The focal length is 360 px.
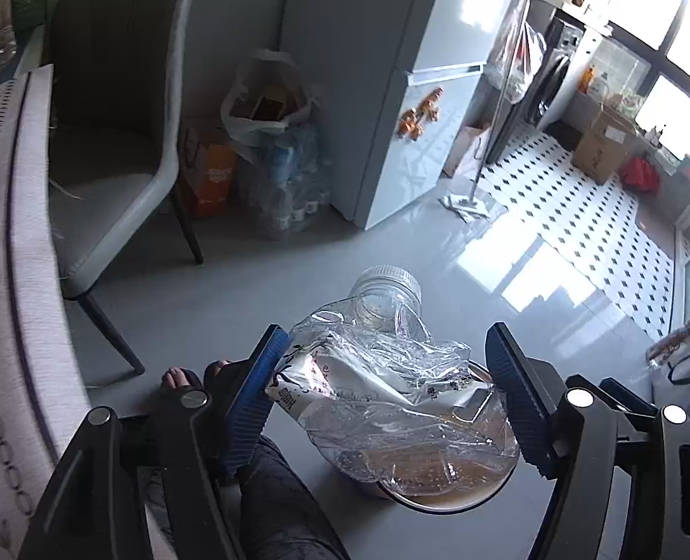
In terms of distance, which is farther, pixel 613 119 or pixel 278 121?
pixel 613 119

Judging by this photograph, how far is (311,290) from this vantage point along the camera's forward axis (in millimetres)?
1041

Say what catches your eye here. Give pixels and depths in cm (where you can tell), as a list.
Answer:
- crushed clear plastic bottle (391,388)
- grey chair (121,112): 62.2 cm
- round bin (443,502)
- fridge (385,15): 67.3 cm
- mop (472,193): 135.3 cm

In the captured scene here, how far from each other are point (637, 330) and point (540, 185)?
3.064ft

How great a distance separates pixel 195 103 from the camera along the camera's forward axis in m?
0.964

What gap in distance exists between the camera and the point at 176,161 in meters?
0.654

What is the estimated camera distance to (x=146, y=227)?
104.9 centimetres

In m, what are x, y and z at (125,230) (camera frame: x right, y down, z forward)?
(-0.405, -0.076, 0.555)

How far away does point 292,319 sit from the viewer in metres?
0.976

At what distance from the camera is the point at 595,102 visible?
1894mm

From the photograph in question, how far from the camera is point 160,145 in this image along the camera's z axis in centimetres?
59.1

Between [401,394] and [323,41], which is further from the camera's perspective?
[323,41]

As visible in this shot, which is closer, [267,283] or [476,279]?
[267,283]

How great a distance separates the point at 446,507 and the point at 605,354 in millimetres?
1078

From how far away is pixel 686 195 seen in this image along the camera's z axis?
1661mm

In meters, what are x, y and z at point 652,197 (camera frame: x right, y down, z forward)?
(2.347, -0.566, 1.896)

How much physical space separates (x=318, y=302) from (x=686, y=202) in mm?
2778

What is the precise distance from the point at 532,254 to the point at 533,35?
0.913 m
